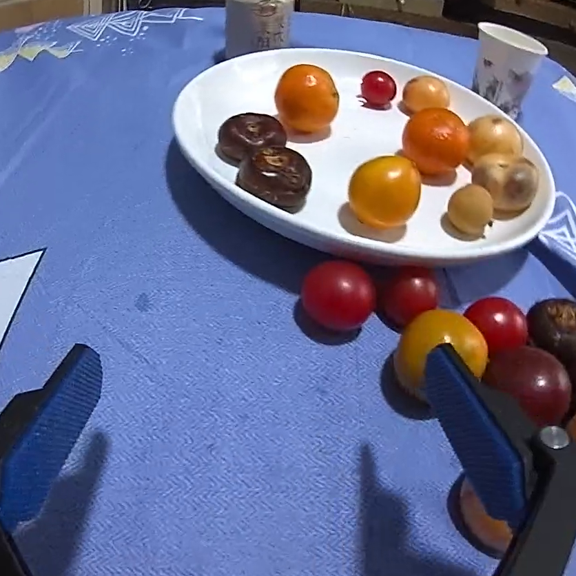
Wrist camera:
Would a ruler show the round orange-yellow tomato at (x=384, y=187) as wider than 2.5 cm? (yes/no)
yes
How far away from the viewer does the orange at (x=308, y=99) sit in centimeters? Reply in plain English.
Somewhere near 26.4 cm.
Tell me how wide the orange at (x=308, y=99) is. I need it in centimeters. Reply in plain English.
Looks like 4.3 cm.
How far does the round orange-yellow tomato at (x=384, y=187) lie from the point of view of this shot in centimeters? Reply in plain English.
It's about 20.2 cm away.
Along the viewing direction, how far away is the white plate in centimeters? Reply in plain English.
About 31.4 cm.
